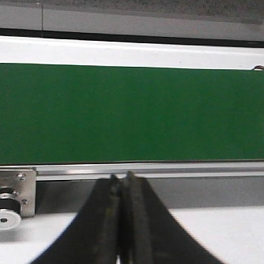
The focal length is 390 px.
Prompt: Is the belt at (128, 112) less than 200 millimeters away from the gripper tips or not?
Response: Nope.

